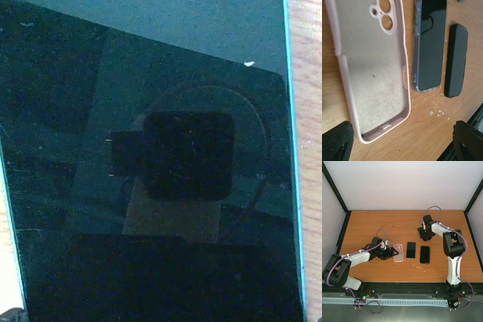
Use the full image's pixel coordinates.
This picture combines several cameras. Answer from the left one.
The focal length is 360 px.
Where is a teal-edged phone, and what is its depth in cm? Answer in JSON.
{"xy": [158, 216], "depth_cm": 9.1}
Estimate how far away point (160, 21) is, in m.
0.085
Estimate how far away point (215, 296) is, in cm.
9.4
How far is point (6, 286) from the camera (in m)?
0.099
